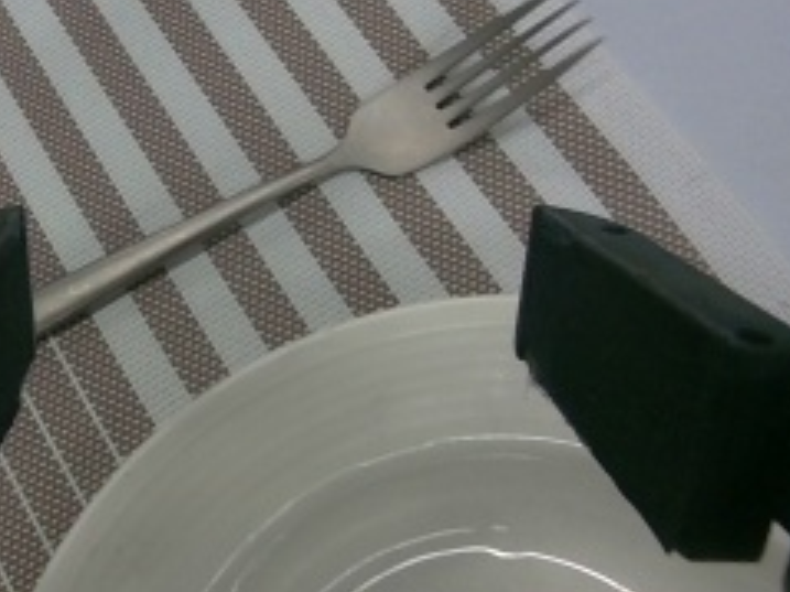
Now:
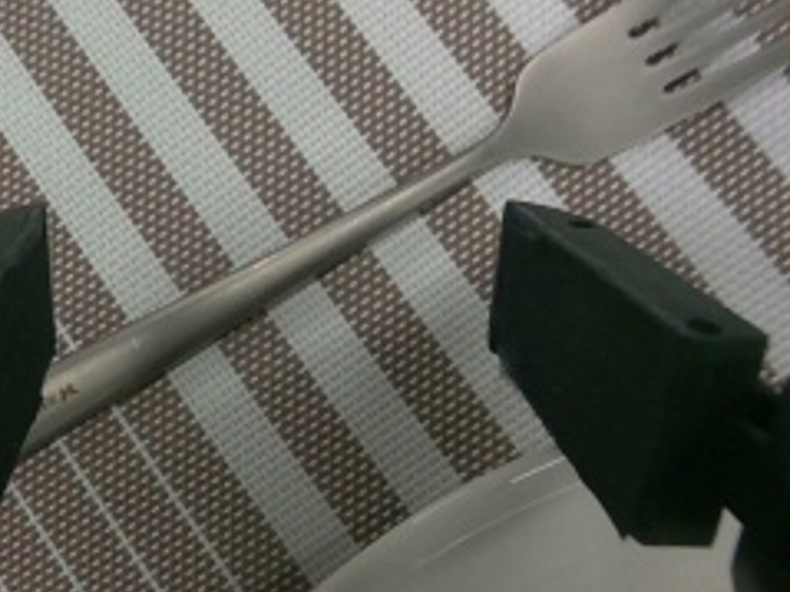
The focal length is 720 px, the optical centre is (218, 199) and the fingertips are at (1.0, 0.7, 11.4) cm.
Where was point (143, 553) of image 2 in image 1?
[70, 464]
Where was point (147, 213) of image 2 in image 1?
[88, 200]
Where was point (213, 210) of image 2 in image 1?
[135, 199]
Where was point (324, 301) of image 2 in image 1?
[209, 266]
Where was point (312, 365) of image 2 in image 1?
[197, 312]
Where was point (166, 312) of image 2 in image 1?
[92, 268]
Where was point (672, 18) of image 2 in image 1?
[453, 75]
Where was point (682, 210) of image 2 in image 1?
[465, 210]
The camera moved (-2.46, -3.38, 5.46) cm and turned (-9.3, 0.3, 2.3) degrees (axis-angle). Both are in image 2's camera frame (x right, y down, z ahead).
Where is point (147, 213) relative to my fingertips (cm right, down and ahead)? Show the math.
Same point in image 1: (88, 200)
Lens distortion: small
Without the rotation = (88, 200) rotated by (9.3, -0.3, -2.3) degrees = (80, 88)
Shift in y = 88 − 213 = -125 px
Pixels from centre = 88 − 199 = -111 px
Depth = (focal length × move down − pixels from centre × move ahead) / shift = (720 × (-3.38) − (-111) × 5.46) / (-125) = (-2433.6 − (-606.06)) / (-125) = -1827.54 / (-125) = 14.6 cm
Right of the camera = (x − centre x) × depth / focal length = (147 − 218) × 14.6 / 720 = -1.4 cm
Down from the camera = (y − centre y) × depth / focal length = (213 − 199) × 14.6 / 720 = 0.3 cm
Offset = (right, down, depth) − fingertips = (-1.4, 0.3, 14.6) − (1.0, 0.7, 11.4) = (-2.4, -0.4, 3.2) cm
Would closing now pinch that exact spot? no
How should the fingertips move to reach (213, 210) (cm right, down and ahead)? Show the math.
Same point in image 1: (135, 199)
Lens distortion: small
Without the rotation = (135, 199) rotated by (9.3, -0.3, -2.3) degrees = (128, 85)
Shift in y = 85 − 210 = -125 px
Pixels from centre = 85 − 199 = -114 px
Depth = (focal length × move down − pixels from centre × move ahead) / shift = (720 × (-3.38) − (-114) × 5.46) / (-125) = (-2433.6 − (-622.44)) / (-125) = -1811.16 / (-125) = 14.5 cm
Right of the camera = (x − centre x) × depth / focal length = (213 − 218) × 14.5 / 720 = -0.1 cm
Down from the camera = (y − centre y) × depth / focal length = (210 − 199) × 14.5 / 720 = 0.2 cm
Offset = (right, down, depth) − fingertips = (-0.1, 0.2, 14.5) − (1.0, 0.7, 11.4) = (-1.1, -0.5, 3.1) cm
Would closing now pinch that exact spot? no
